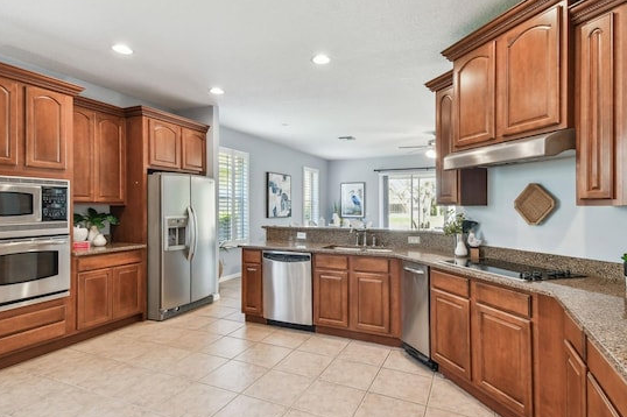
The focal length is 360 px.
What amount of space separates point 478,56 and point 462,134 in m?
0.55

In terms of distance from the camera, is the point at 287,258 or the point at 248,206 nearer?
the point at 287,258

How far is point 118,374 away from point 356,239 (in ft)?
8.51

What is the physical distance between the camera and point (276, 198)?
24.9 ft

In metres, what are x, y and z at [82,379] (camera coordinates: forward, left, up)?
(2.76, 1.78, -1.31)

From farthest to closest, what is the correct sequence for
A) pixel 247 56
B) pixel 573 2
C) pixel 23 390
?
1. pixel 247 56
2. pixel 23 390
3. pixel 573 2

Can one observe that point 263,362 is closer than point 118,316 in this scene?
Yes

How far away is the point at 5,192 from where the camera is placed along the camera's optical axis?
2851mm

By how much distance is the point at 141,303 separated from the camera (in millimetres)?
4175

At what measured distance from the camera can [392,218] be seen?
975 cm

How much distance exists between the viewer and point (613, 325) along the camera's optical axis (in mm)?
1404

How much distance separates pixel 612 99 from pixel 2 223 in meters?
4.15

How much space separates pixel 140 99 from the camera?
15.3 feet

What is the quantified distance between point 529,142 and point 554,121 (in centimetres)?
16

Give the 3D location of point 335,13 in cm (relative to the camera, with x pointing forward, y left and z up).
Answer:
(253, -15, 138)

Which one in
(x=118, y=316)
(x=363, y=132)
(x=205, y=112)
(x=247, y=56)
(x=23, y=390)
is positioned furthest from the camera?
(x=363, y=132)

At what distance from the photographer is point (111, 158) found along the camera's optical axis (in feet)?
13.5

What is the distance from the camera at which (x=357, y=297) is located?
11.6ft

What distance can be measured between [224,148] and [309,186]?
11.9 feet

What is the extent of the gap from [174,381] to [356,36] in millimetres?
3043

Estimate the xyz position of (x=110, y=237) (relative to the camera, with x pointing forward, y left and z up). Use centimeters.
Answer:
(439, 249, -35)

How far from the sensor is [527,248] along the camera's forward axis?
276cm

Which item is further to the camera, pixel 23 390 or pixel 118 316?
pixel 118 316
